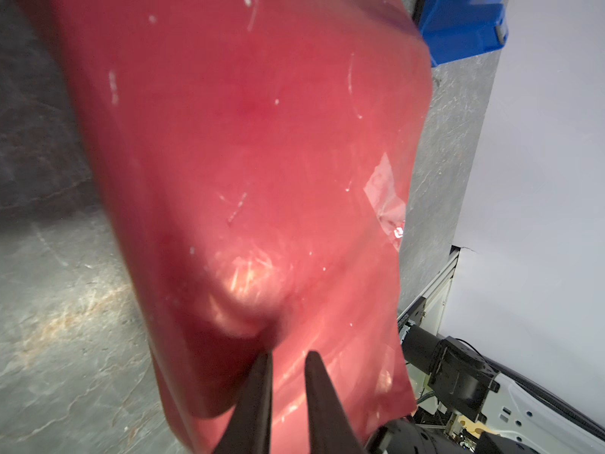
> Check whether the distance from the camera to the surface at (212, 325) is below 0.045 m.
no
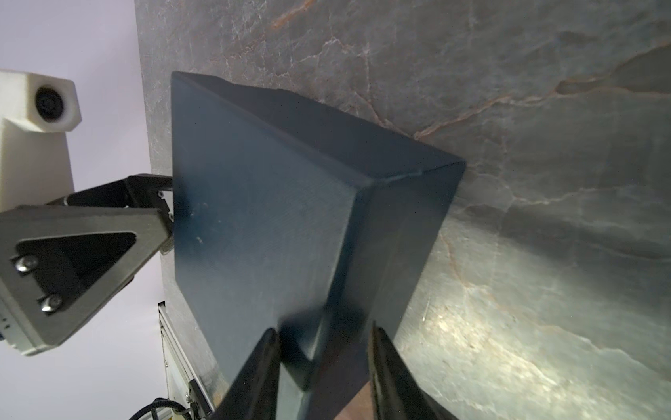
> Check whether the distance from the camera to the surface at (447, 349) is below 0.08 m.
no
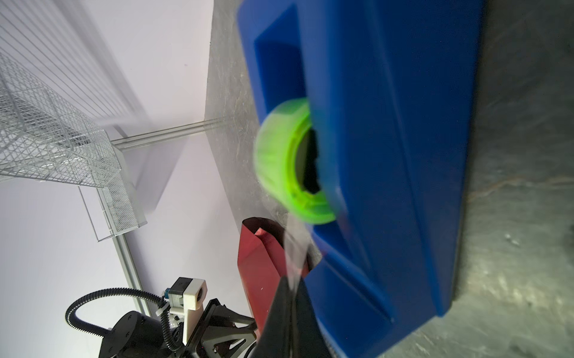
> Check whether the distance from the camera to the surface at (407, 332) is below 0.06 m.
no
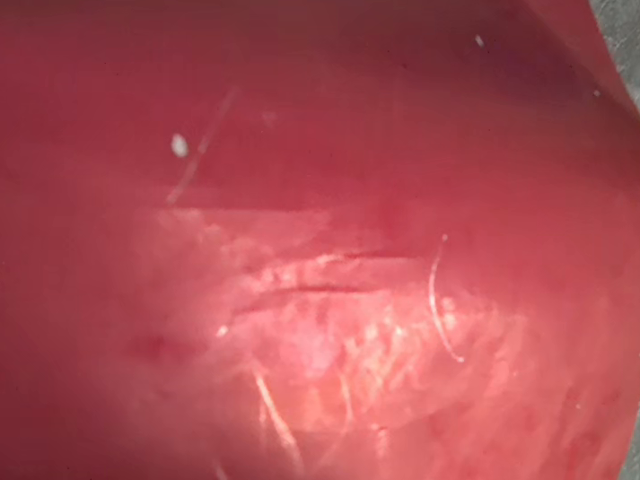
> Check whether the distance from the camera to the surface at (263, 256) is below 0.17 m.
yes
